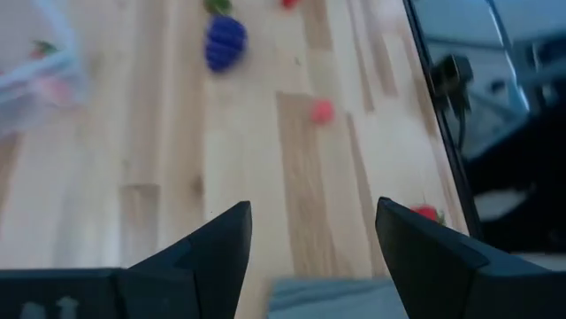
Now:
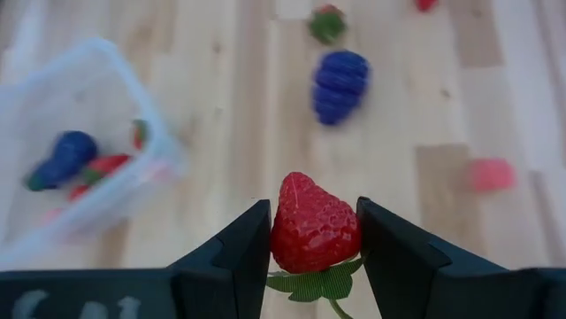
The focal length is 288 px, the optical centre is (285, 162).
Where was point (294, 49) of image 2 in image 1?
[190, 16]
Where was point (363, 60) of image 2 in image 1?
[243, 26]
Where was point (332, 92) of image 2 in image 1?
[220, 44]
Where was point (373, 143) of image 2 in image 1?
[249, 89]
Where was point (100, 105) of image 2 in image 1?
out of view
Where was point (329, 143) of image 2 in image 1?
[216, 86]
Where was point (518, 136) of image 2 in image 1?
[339, 92]
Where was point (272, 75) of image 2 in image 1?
[172, 32]
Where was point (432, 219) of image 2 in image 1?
[287, 139]
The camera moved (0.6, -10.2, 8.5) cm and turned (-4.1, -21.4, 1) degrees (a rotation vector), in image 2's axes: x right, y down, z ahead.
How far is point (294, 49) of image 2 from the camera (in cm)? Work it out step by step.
Same point in image 1: (190, 16)
Lens distortion: small
Corrected for the turn = (190, 16) rotated by (4.1, 21.4, -1) degrees = (297, -2)
Shift in y = -2 - 49 = -51 px
Pixels from centre = -2 - 162 = -164 px
Depth = (focal length * move down - pixels from centre * move ahead) / shift = (288 * (-10.2) - (-164) * 8.5) / (-51) = (-2937.6 - (-1394)) / (-51) = -1543.6 / (-51) = 30.3 cm
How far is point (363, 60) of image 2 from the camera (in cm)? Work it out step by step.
Same point in image 1: (243, 26)
Lens distortion: small
Corrected for the turn = (243, 26) rotated by (4.1, 21.4, -1) degrees = (350, -3)
Shift in y = -3 - 60 = -63 px
Pixels from centre = -3 - 162 = -165 px
Depth = (focal length * move down - pixels from centre * move ahead) / shift = (288 * (-10.2) - (-165) * 8.5) / (-63) = (-2937.6 - (-1402.5)) / (-63) = -1535.1 / (-63) = 24.4 cm
